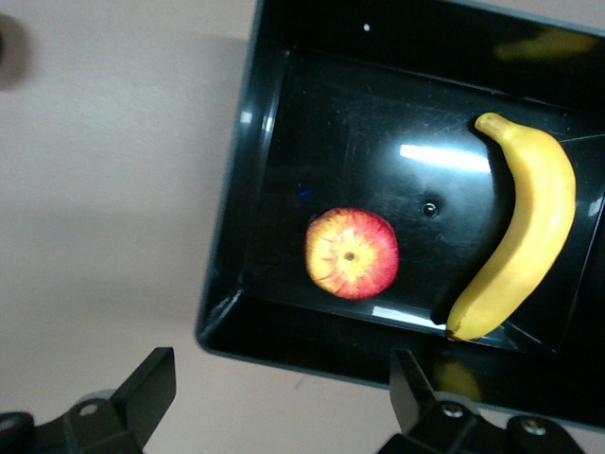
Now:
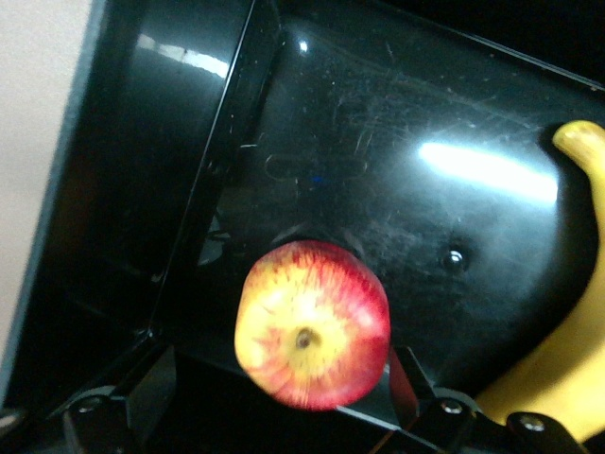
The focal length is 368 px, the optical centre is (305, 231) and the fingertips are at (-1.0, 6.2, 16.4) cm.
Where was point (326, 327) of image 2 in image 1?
[361, 247]
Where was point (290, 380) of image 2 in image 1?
[346, 281]
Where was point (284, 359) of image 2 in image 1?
[340, 269]
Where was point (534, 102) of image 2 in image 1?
[460, 105]
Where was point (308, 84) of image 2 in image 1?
[323, 114]
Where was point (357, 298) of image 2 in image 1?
[376, 226]
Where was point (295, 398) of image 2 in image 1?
[350, 291]
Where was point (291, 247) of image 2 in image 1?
[331, 210]
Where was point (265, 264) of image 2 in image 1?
[318, 220]
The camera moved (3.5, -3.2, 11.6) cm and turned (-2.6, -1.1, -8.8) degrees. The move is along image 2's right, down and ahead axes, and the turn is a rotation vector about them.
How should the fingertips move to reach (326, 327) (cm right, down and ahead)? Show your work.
In image 1: (361, 247)
Lens distortion: small
Corrected for the turn = (361, 247) rotated by (2.6, 1.1, 8.8) degrees = (366, 239)
Parallax in y = 239 - 327 = -88 px
Pixels from centre = 239 - 231 = 8 px
Depth = (focal length * move down - pixels from centre * move ahead) / parallax = (368 * (-3.2) - 8 * 11.6) / (-88) = (-1177.6 - 92.8) / (-88) = -1270.4 / (-88) = 14.4 cm
Right of the camera = (x - centre x) * depth / focal length = (326 - 305) * 14.4 / 368 = 0.8 cm
Down from the camera = (y - centre y) * depth / focal length = (327 - 231) * 14.4 / 368 = 3.8 cm
Offset = (right, down, depth) - fingertips = (0.8, 3.8, 14.4) - (-1.0, 6.2, 16.4) = (1.8, -2.4, -2.0) cm
If I closed now, would that point be between the fingertips? no
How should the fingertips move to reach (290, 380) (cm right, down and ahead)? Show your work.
In image 1: (346, 281)
Lens distortion: small
Corrected for the turn = (346, 281) rotated by (2.6, 1.1, 8.8) degrees = (346, 270)
Parallax in y = 270 - 380 = -110 px
Pixels from centre = 270 - 231 = 39 px
Depth = (focal length * move down - pixels from centre * move ahead) / parallax = (368 * (-3.2) - 39 * 11.6) / (-110) = (-1177.6 - 452.4) / (-110) = -1630 / (-110) = 14.8 cm
Right of the camera = (x - centre x) * depth / focal length = (290 - 305) * 14.8 / 368 = -0.6 cm
Down from the camera = (y - centre y) * depth / focal length = (380 - 231) * 14.8 / 368 = 6.0 cm
Offset = (right, down, depth) - fingertips = (-0.6, 6.0, 14.8) - (-1.0, 6.2, 16.4) = (0.4, -0.2, -1.6) cm
If I closed now, would that point be between the fingertips? yes
